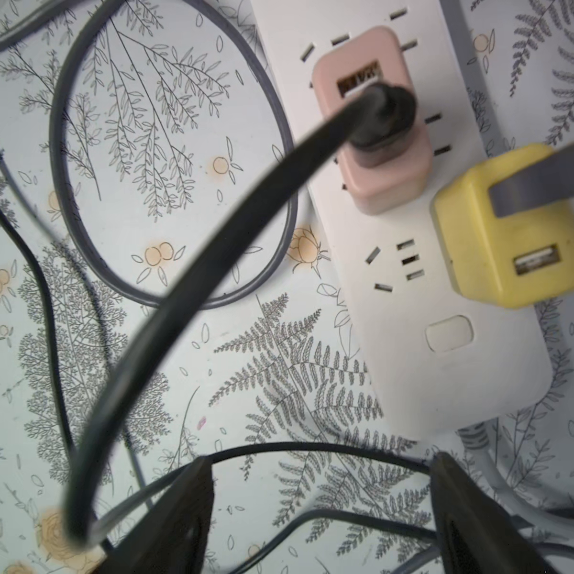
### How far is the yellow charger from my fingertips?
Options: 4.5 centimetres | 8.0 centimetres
8.0 centimetres

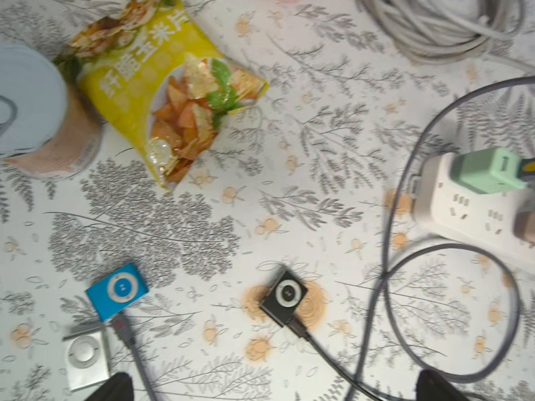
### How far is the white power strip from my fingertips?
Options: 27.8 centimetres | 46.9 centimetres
27.8 centimetres

